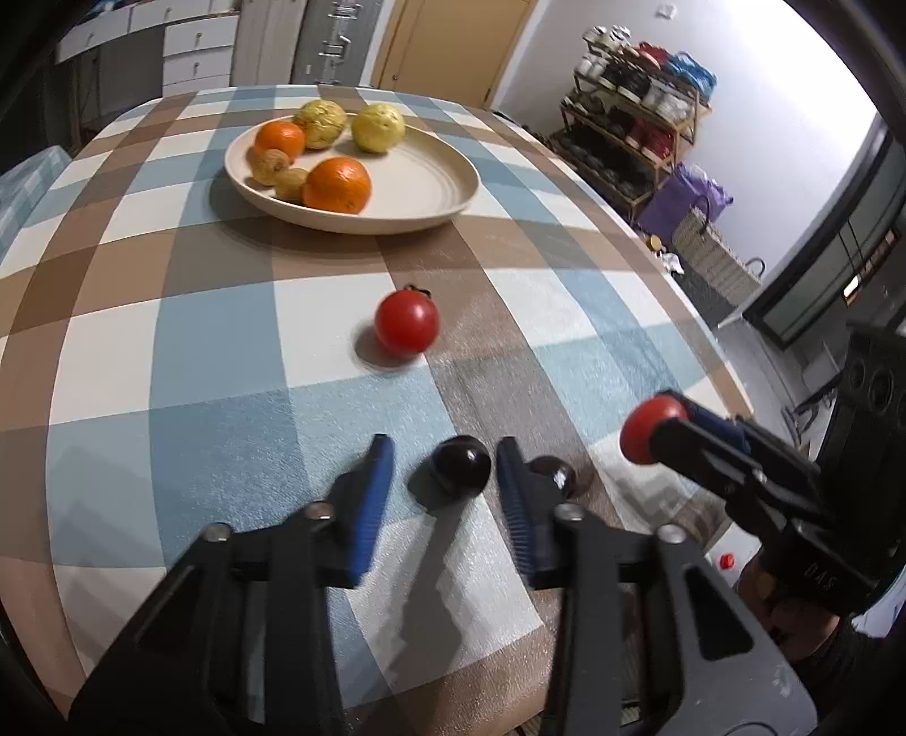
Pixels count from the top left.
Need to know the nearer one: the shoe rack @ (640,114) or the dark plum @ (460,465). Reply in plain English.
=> Of the shoe rack @ (640,114) and the dark plum @ (460,465), the lower depth value goes to the dark plum.
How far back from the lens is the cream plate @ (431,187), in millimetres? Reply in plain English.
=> Looking through the camera, the cream plate @ (431,187) is about 267 millimetres away.
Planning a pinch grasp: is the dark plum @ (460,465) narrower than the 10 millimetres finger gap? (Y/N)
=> N
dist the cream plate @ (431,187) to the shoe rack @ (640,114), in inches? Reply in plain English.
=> A string stretched from the cream plate @ (431,187) to the shoe rack @ (640,114) would measure 65.9 inches.
